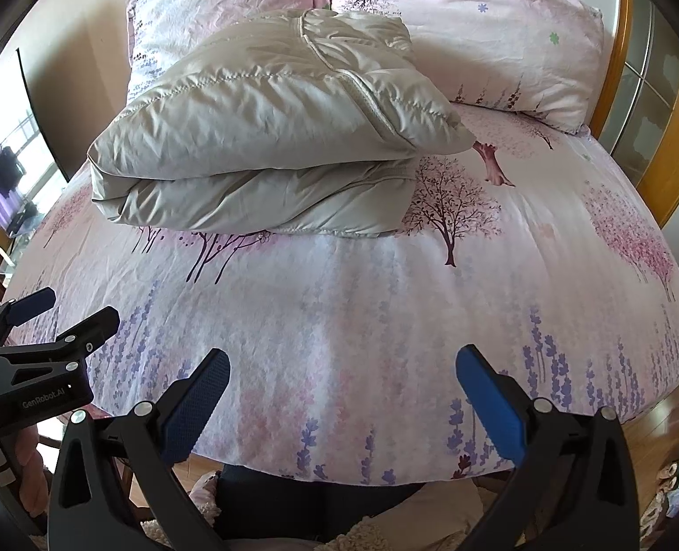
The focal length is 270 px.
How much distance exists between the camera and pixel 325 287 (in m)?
0.184

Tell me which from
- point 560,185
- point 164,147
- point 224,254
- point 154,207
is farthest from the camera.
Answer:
point 560,185

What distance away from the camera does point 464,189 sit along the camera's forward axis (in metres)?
0.241

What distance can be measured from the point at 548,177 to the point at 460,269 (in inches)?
9.28

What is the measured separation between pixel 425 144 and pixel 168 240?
0.232 metres

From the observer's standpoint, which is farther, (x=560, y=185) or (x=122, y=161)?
(x=560, y=185)

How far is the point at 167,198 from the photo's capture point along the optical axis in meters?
0.160

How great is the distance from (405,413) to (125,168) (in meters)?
0.227

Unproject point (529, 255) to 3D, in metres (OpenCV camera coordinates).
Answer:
(0.162, -0.017, 0.192)

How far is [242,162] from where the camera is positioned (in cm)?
14.0

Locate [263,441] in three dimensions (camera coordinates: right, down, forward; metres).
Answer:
(-0.042, 0.092, 0.127)

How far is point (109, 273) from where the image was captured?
0.205 metres

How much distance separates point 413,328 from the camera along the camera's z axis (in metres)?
0.164

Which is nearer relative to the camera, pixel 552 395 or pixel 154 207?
pixel 552 395

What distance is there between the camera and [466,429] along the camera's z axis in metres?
0.124

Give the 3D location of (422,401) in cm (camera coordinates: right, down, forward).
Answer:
(4.6, 7.1, 13.7)

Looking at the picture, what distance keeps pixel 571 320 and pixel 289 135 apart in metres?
0.237

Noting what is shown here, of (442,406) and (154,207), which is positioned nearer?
(442,406)

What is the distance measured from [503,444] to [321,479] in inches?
3.81

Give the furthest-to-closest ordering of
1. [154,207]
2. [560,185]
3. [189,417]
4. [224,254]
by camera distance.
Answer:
1. [560,185]
2. [224,254]
3. [154,207]
4. [189,417]

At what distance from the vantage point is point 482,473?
0.106 metres

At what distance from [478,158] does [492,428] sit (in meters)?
0.305

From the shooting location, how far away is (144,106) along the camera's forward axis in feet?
0.359
